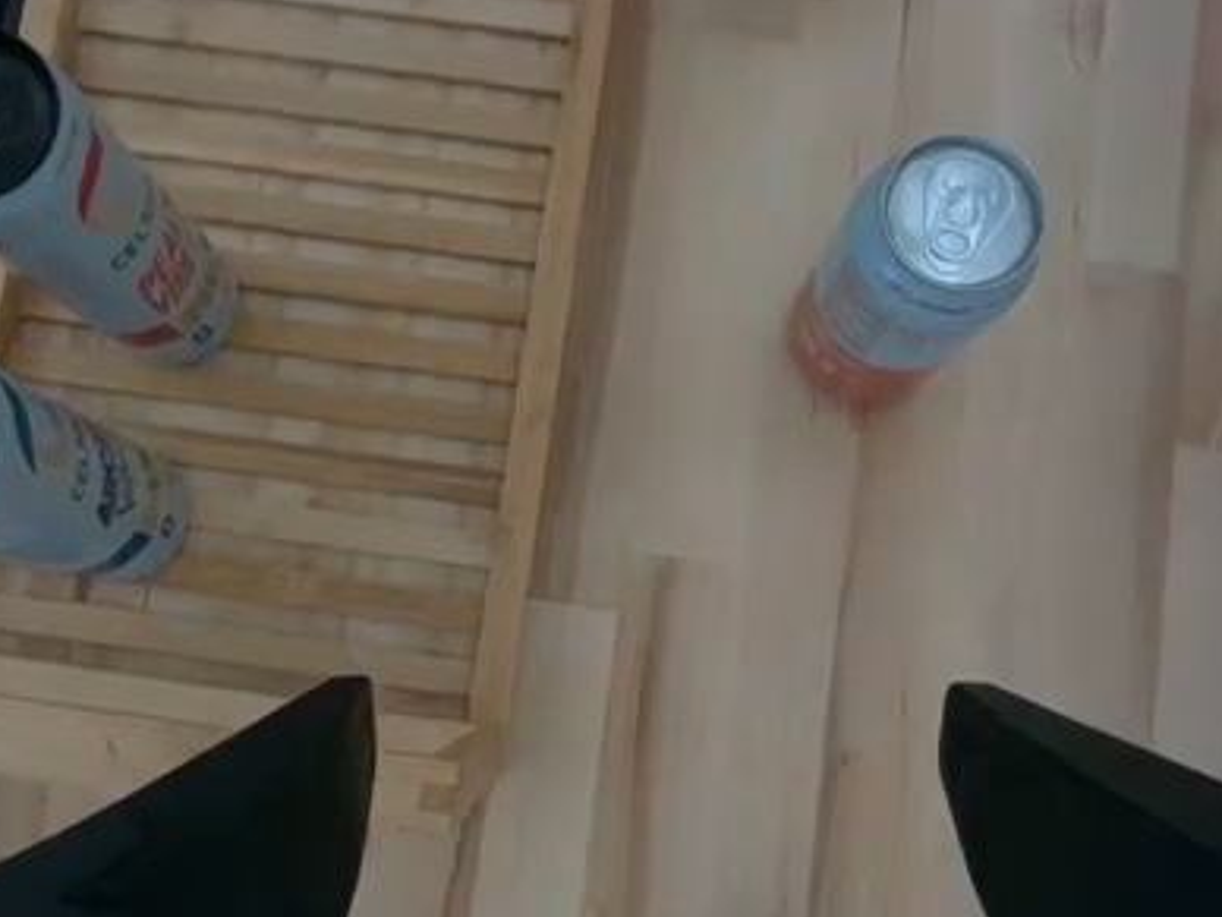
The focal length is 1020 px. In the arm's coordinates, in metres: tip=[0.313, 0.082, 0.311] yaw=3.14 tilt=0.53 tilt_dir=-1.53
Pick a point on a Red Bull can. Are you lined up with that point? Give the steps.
Red Bull can: at (933, 256)
Spot straight below the gripper: (640, 747)
Gap right in the image ≈ 0.095 m
Gap up in the image ≈ 0.153 m
Image right, in the arm's axes = (cos(yaw), sin(yaw)) = (cos(3.14), sin(3.14)) = (-1.000, 0.002)
Image up, in the arm's axes = (-sin(yaw), cos(yaw)) = (-0.002, -1.000)
Move = gap right × image right + gap up × image up = 0.095 × (-1.000, 0.002) + 0.153 × (-0.002, -1.000) = (-0.095, -0.153) m
Goal = tip + move = (0.313, 0.082) + (-0.095, -0.153) = (0.218, -0.071) m
Distance to move = √((-0.095)² + (-0.153)²) = 0.180 m
Lined up (within 0.02 m)? 0.180 ≥ 0.02, so no
